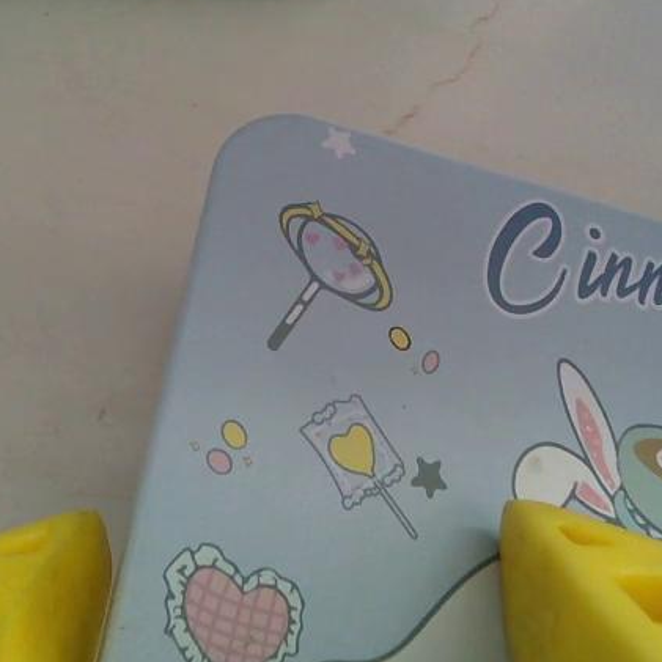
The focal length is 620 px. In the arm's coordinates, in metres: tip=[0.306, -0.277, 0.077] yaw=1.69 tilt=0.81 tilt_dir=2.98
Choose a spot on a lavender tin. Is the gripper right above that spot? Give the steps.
Lavender tin: at (414, 408)
Going straight down, the gripper lands at: (298, 542)
Gap right in the image ≈ 0.016 m
Gap up in the image ≈ 0.019 m
Image right, in the arm's axes = (cos(yaw), sin(yaw)) = (cos(1.69), sin(1.69)) = (-0.119, 0.993)
Image up, in the arm's axes = (-sin(yaw), cos(yaw)) = (-0.993, -0.119)
Move = gap right × image right + gap up × image up = 0.016 × (-0.119, 0.993) + 0.019 × (-0.993, -0.119) = (-0.021, 0.014) m
Target = tip + move = (0.306, -0.277) + (-0.021, 0.014) = (0.285, -0.263) m
Distance to move = √((-0.021)² + 0.014²) = 0.025 m
Lined up (within 0.02 m)? 0.025 ≥ 0.02, so no
